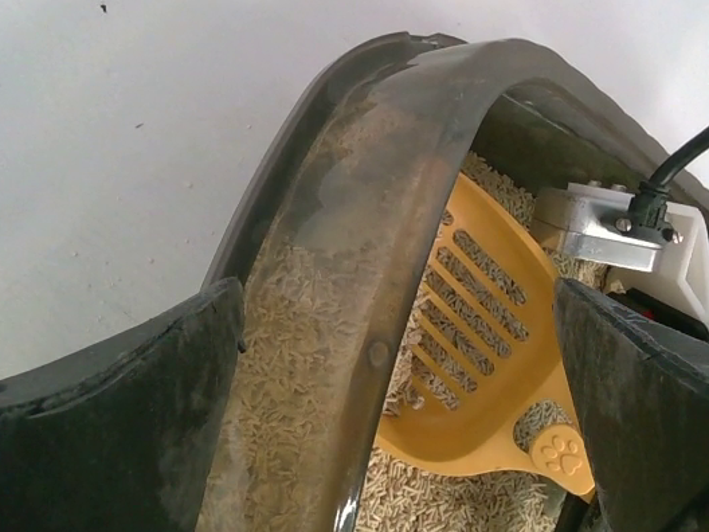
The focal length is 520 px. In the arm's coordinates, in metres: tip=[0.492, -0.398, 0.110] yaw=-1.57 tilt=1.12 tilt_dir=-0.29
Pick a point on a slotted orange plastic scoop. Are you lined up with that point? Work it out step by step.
Slotted orange plastic scoop: at (489, 352)
Where the gripper would land if lowered straight down: (295, 299)
Offset right in the picture ≈ 0.067 m
Offset up in the picture ≈ -0.022 m
Picture right, in the arm's axes = (cos(yaw), sin(yaw)) = (cos(-1.57), sin(-1.57)) = (0.001, -1.000)
Picture up, in the arm's axes = (-sin(yaw), cos(yaw)) = (1.000, 0.001)
Move = offset right × picture right + offset up × picture up = 0.067 × (0.001, -1.000) + (-0.022) × (1.000, 0.001) = (-0.022, -0.067) m
Target = tip + move = (0.492, -0.398) + (-0.022, -0.067) = (0.470, -0.465) m
Length of the move = √((-0.022)² + (-0.067)²) = 0.071 m
Lined up (within 0.02 m)? 0.071 ≥ 0.02, so no
